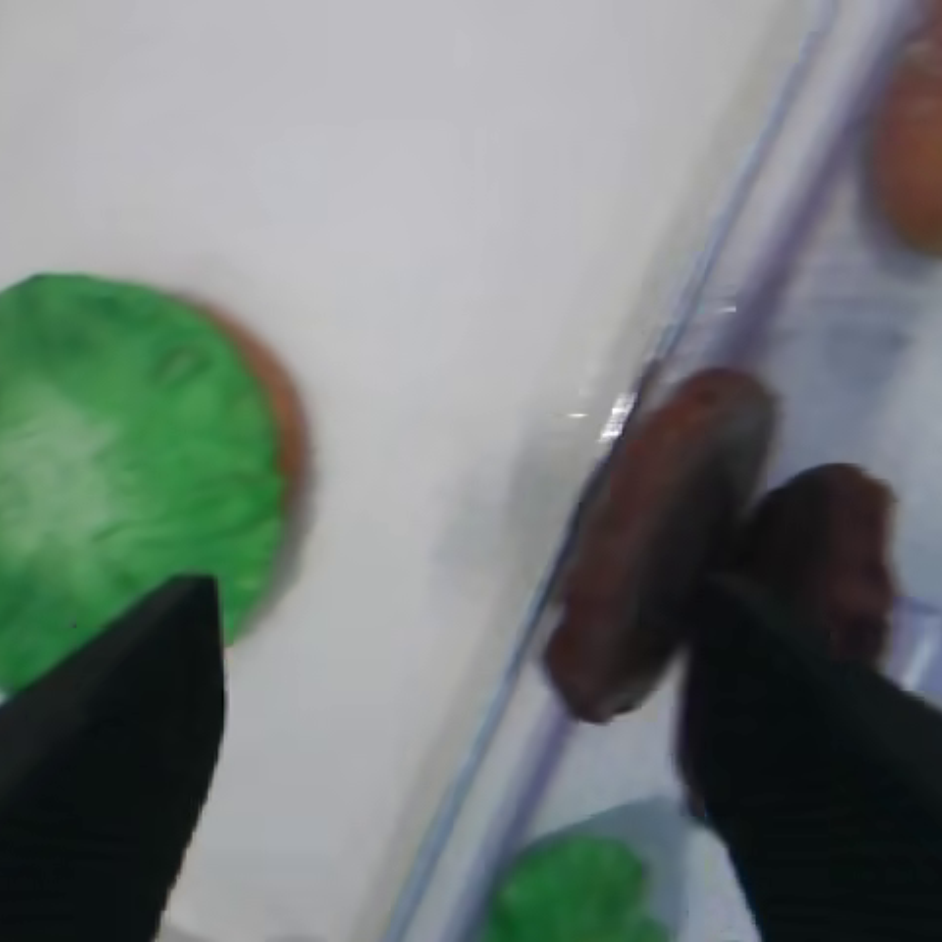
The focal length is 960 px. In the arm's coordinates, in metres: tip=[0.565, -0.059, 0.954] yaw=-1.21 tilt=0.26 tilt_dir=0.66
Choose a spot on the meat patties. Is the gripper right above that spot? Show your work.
Meat patties: pixel (660, 540)
Going straight down, the gripper lands at: (496, 454)
Offset right in the image ≈ 0.038 m
Offset up in the image ≈ -0.007 m
Image right, in the arm's axes = (cos(yaw), sin(yaw)) = (cos(-1.21), sin(-1.21)) = (0.353, -0.936)
Image up, in the arm's axes = (-sin(yaw), cos(yaw)) = (0.936, 0.353)
Move = offset right × image right + offset up × image up = 0.038 × (0.353, -0.936) + (-0.007) × (0.936, 0.353) = (0.007, -0.038) m
Target = tip + move = (0.565, -0.059) + (0.007, -0.038) = (0.572, -0.097) m
Distance to move = √(0.007² + (-0.038)²) = 0.039 m
Lined up (within 0.02 m)? 0.039 ≥ 0.02, so no
